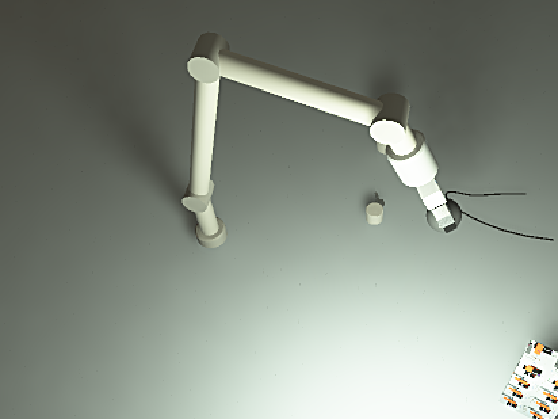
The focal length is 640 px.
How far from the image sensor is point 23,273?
1.507 m

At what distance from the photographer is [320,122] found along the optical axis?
5.569 ft

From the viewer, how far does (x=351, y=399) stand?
1.249m

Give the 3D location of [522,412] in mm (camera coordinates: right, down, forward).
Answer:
(460, 384, 1197)

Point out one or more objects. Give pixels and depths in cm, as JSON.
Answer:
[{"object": "box", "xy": [542, 383], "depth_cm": 107.3}]

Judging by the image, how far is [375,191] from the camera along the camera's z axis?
1.542 meters

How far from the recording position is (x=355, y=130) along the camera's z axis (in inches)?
65.67

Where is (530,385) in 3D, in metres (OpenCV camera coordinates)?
(0.437, 0.306, 1.104)

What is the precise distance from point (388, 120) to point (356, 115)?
0.053 m

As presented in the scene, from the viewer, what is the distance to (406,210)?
1504 millimetres

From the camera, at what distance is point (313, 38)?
1897 mm

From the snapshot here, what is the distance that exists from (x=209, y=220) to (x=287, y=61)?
0.637 m

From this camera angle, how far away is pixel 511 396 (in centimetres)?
117.5
